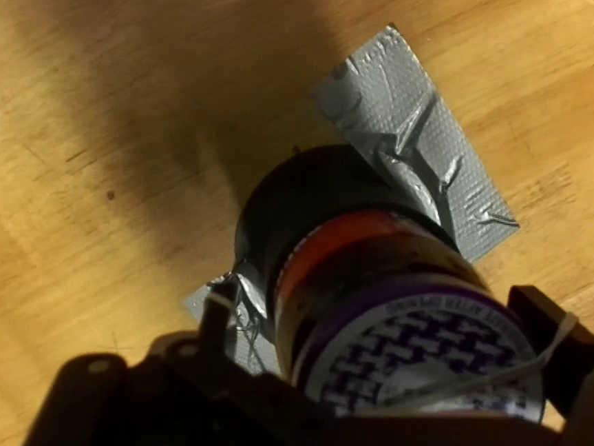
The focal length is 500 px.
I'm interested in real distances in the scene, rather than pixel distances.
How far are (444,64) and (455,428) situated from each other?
7.42 inches

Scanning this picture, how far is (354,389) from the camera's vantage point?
145 mm

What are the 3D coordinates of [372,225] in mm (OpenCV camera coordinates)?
(26, 1, 179)

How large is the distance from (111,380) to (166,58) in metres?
0.166

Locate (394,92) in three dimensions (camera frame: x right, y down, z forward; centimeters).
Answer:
(4.5, -6.2, 24.0)

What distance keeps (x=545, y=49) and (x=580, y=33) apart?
17 millimetres

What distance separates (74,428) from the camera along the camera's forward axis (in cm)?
8.7

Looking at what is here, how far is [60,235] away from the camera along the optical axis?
244mm

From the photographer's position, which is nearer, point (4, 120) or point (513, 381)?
point (513, 381)

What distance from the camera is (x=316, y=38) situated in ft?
0.757

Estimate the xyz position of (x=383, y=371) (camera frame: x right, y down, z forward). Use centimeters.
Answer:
(2.5, 4.2, 14.5)

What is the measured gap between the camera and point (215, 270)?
25.8 cm

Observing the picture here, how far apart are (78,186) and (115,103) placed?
0.144 ft

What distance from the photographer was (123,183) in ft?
0.788

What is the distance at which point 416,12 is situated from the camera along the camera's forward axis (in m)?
0.232

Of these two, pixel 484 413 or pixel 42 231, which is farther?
pixel 42 231

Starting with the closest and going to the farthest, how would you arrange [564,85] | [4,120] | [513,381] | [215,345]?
1. [215,345]
2. [513,381]
3. [4,120]
4. [564,85]

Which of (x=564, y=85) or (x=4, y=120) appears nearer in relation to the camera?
(x=4, y=120)

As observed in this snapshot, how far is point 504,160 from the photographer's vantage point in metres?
0.257

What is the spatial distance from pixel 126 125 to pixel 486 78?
17.1 cm

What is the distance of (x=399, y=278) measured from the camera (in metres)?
0.148

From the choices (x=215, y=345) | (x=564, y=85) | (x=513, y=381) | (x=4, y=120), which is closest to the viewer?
(x=215, y=345)

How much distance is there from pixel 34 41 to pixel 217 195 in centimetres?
10.5
